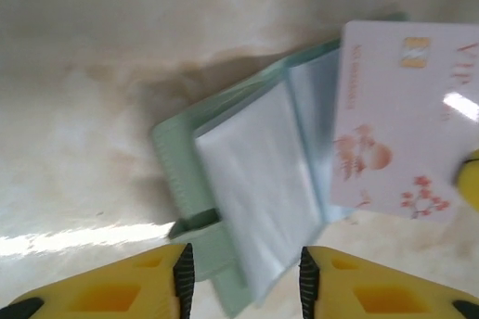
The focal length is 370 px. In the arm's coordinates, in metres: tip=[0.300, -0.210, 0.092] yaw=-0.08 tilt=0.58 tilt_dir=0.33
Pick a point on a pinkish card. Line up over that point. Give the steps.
Pinkish card: pixel (414, 80)
Where the gripper would land: (153, 170)
Error right in the picture ≈ 0.087 m
Error up in the picture ≈ 0.041 m
Picture right, in the arm's axes = (cos(yaw), sin(yaw)) = (cos(-0.08), sin(-0.08)) = (0.997, -0.080)
Picture up, in the arm's axes = (-sin(yaw), cos(yaw)) = (0.080, 0.997)
Move = error right × picture right + error up × picture up = 0.087 × (0.997, -0.080) + 0.041 × (0.080, 0.997) = (0.090, 0.034) m
New position = tip + move = (0.300, -0.210) + (0.090, 0.034) = (0.390, -0.176) m
Length of the move = √(0.090² + 0.034²) = 0.096 m
Already lined up (within 0.02 m)? 0.096 ≥ 0.02, so no
